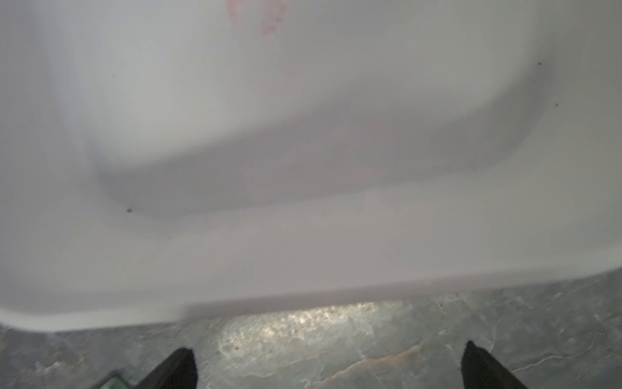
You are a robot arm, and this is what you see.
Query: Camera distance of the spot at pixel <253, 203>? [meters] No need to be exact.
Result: approx. 0.15 meters
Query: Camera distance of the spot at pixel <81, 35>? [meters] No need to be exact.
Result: approx. 0.15 meters
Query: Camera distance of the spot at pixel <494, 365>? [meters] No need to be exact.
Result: approx. 0.08 meters
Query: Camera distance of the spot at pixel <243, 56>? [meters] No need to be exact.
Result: approx. 0.14 meters
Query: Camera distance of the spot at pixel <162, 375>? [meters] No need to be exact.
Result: approx. 0.08 meters
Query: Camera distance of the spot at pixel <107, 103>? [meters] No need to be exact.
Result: approx. 0.15 meters
